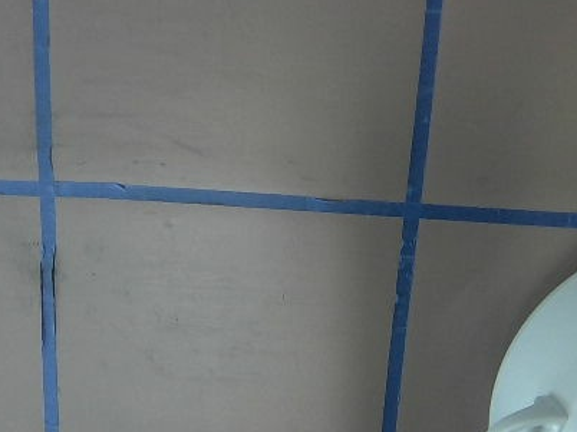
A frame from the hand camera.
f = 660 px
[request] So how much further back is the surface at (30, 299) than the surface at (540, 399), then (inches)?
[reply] 4.2
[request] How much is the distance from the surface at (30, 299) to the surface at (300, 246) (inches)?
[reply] 7.5
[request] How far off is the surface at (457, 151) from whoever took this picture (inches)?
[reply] 16.5
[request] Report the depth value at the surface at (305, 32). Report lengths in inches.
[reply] 16.1
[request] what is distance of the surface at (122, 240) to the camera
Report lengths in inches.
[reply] 17.3
